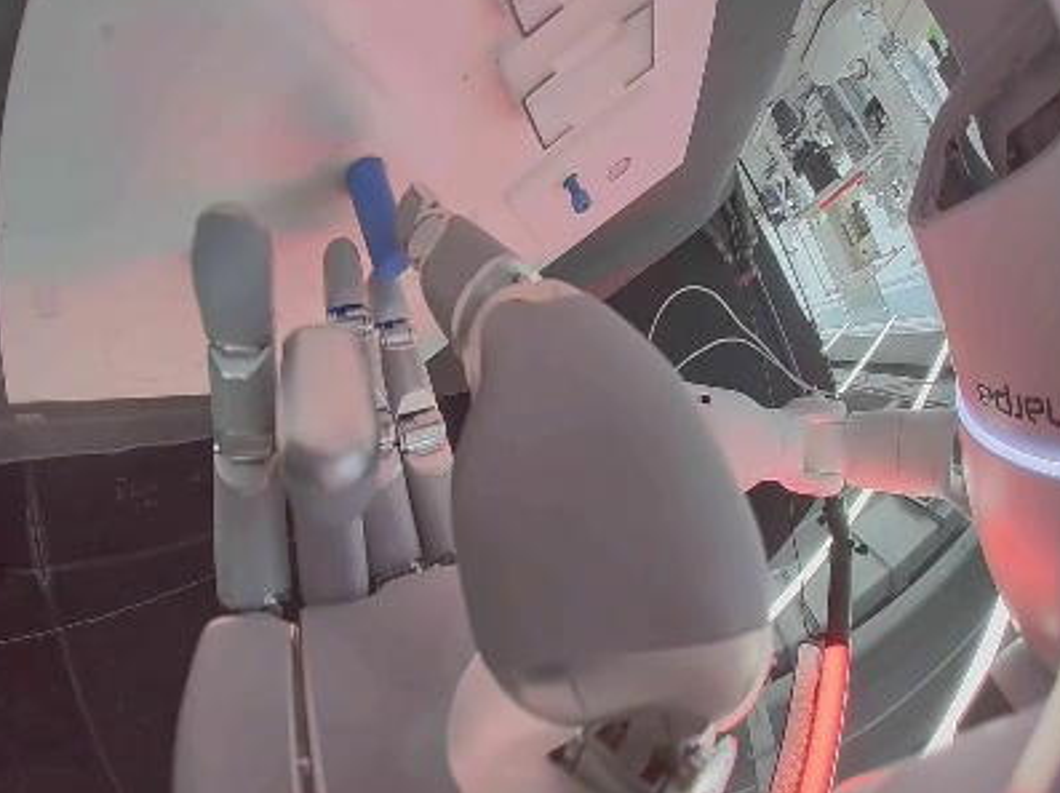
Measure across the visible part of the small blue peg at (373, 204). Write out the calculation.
True span ≈ 4.6 cm
Endpoints: (359, 158), (397, 278)
Span in pixels = √((397 − 359)² + (278 − 158)²) = 126 px
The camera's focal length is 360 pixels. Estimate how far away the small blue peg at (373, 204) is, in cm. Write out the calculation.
Depth = focal length × true span / span in pixels = 360 × 4.6 / 126 = 13.1 cm
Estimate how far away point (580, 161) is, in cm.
22.5
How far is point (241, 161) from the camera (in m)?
0.111
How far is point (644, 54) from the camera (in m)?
0.138
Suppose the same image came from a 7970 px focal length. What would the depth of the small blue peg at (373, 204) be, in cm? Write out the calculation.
Depth = focal length × true span / span in pixels = 7970 × 4.6 / 126 = 291.0 cm
